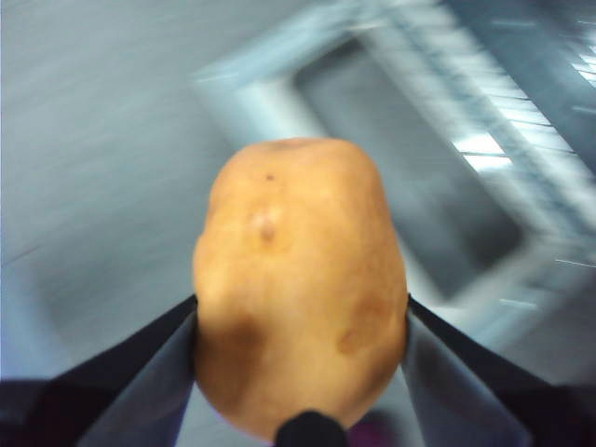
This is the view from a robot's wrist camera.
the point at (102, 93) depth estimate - 38.9 cm
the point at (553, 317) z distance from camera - 32.1 cm
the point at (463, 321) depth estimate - 32.4 cm
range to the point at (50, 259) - 35.4 cm
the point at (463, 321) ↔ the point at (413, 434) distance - 9.1 cm
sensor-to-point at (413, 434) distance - 30.6 cm
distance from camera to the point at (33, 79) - 39.5 cm
